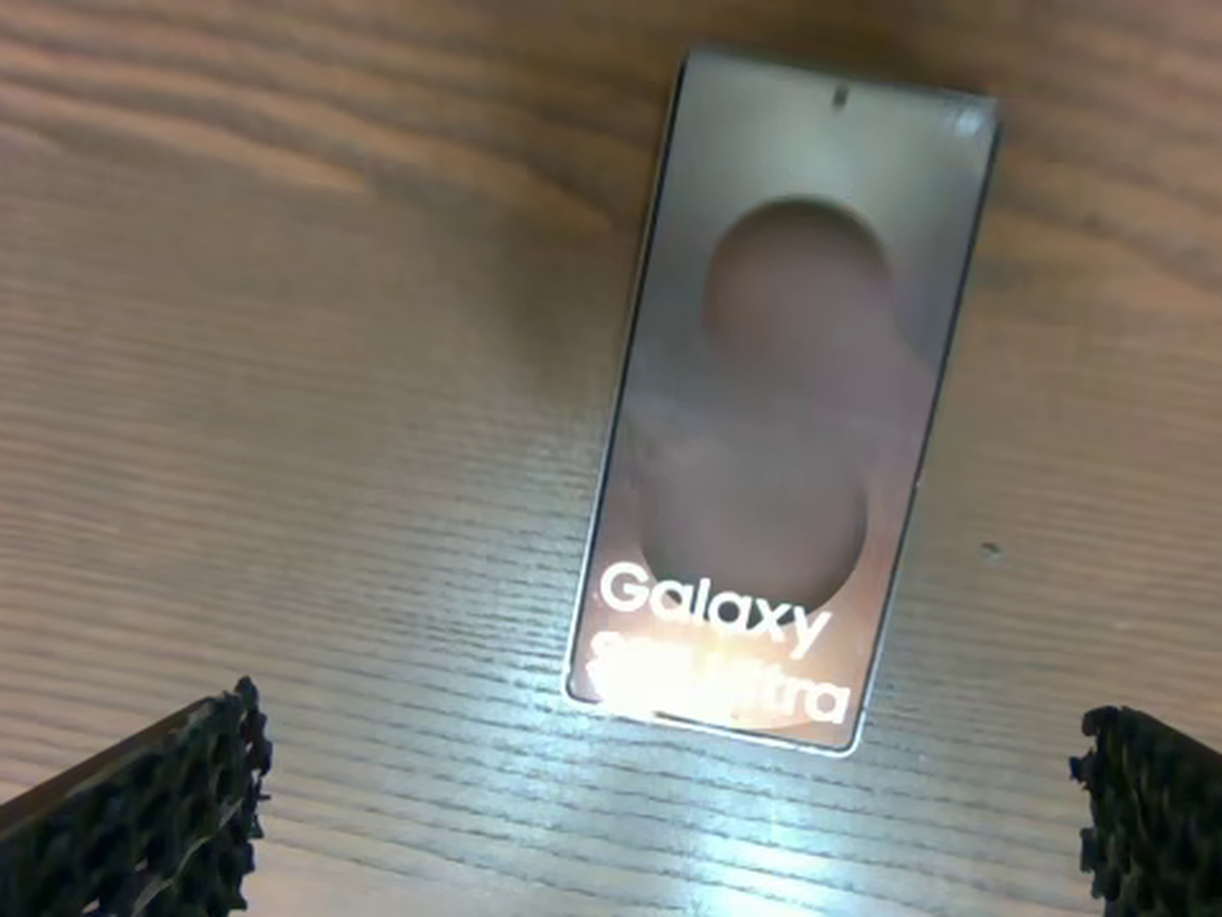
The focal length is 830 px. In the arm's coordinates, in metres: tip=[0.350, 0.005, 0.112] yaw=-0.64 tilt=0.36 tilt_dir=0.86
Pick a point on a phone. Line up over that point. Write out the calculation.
Phone: pixel (823, 174)
Where the gripper would land: (679, 552)
Offset right in the image ≈ 0.033 m
Offset up in the image ≈ 0.089 m
Image right, in the arm's axes = (cos(yaw), sin(yaw)) = (cos(-0.64), sin(-0.64)) = (0.802, -0.597)
Image up, in the arm's axes = (-sin(yaw), cos(yaw)) = (0.597, 0.802)
Move = offset right * image right + offset up * image up = 0.033 * (0.802, -0.597) + 0.089 * (0.597, 0.802) = (0.080, 0.052) m
Target = tip + move = (0.350, 0.005) + (0.080, 0.052) = (0.430, 0.057) m
Distance to move = sqrt(0.080^2 + 0.052^2) = 0.095 m
Lined up before the move (within 0.02 m)? 0.095 >= 0.02, so no
